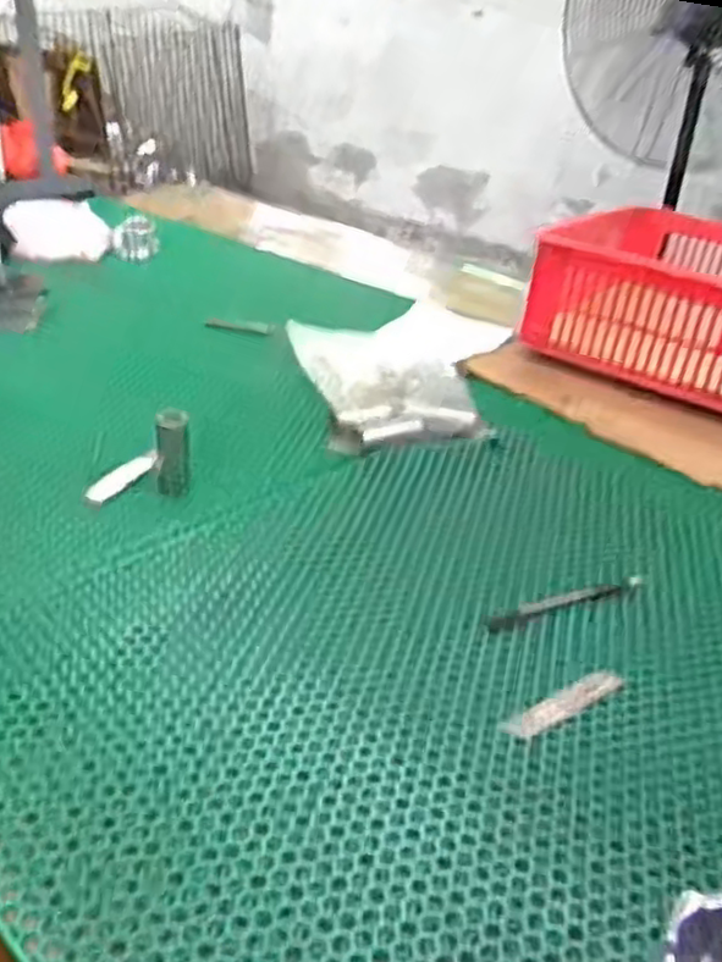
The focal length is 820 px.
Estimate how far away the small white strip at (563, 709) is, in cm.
55.8
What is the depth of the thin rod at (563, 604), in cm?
65.3
